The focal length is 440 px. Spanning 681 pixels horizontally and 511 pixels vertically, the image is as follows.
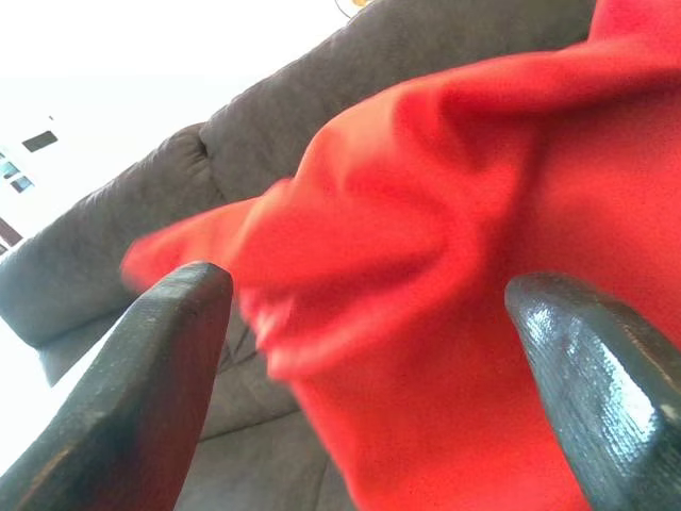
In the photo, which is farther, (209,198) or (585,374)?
(209,198)

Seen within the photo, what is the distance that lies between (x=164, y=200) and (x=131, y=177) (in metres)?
0.085

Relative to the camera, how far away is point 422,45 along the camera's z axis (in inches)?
19.38

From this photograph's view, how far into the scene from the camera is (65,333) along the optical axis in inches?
35.21

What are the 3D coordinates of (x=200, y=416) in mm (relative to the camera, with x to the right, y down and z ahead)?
(-26, 30, 80)

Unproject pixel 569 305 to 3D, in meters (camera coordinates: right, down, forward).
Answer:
(0.042, 0.010, 0.078)

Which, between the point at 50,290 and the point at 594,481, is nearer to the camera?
the point at 594,481

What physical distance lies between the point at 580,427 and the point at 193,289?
72 millimetres

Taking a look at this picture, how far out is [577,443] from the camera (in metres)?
0.073

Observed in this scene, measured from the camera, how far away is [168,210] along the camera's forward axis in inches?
27.87

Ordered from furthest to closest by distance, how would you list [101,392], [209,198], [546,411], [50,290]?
[50,290] > [209,198] > [546,411] > [101,392]

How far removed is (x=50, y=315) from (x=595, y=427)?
1018 millimetres

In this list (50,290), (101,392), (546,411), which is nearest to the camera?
(101,392)

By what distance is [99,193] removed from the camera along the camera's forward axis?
77.1cm

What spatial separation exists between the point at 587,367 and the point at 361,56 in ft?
1.696

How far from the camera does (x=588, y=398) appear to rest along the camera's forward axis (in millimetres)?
69

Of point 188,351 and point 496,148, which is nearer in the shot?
point 188,351

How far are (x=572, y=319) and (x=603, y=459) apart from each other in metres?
0.022

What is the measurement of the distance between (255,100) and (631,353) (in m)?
0.610

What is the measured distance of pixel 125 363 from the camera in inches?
2.38

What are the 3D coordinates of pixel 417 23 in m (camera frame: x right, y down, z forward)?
(0.089, -0.260, 0.488)

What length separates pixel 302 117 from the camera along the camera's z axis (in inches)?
22.28

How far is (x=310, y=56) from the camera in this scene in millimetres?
566
